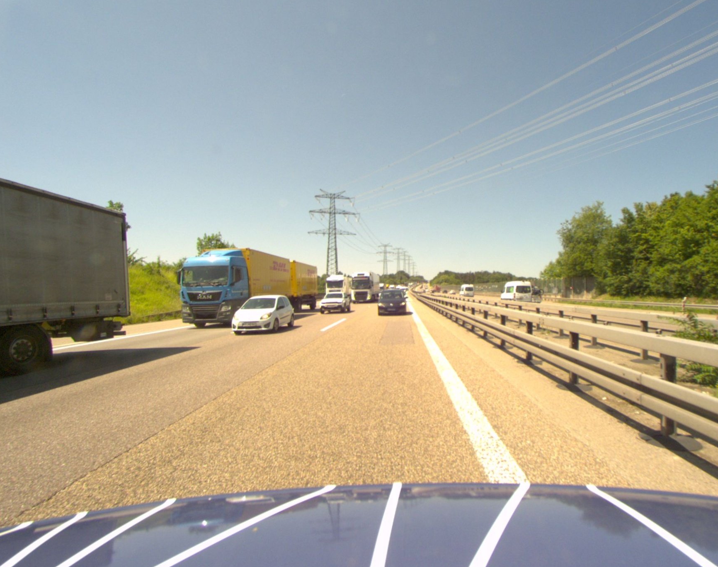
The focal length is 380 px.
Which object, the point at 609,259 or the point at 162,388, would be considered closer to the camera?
the point at 162,388

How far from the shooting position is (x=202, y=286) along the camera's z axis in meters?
18.3

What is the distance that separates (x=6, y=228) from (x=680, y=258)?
152ft

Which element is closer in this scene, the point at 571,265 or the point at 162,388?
the point at 162,388

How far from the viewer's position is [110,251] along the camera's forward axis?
10997mm

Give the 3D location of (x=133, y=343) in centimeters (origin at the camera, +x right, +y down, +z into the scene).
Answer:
(-797, 219, 1448)

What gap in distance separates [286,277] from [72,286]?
659 inches

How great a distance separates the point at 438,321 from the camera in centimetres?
1880

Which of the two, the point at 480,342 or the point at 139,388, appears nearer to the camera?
the point at 139,388

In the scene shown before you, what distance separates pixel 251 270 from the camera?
20455 mm

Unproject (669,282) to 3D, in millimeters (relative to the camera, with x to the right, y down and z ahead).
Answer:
(32206, -128, 35752)

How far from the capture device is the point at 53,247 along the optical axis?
933 centimetres

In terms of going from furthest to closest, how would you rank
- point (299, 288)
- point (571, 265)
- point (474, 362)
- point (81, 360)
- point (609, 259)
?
point (571, 265) → point (609, 259) → point (299, 288) → point (81, 360) → point (474, 362)

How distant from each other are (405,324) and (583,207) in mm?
49215

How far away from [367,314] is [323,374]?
17889mm

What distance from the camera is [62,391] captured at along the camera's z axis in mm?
7395

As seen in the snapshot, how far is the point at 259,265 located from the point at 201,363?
40.7 ft

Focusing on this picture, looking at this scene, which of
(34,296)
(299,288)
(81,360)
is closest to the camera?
(34,296)

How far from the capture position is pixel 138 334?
17.9 meters

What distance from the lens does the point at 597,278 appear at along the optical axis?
49.7 metres

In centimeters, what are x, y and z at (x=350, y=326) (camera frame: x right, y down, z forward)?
(-26, 202, 1744)

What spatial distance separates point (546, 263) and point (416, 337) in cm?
6546

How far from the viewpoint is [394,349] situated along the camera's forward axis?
10.4 metres
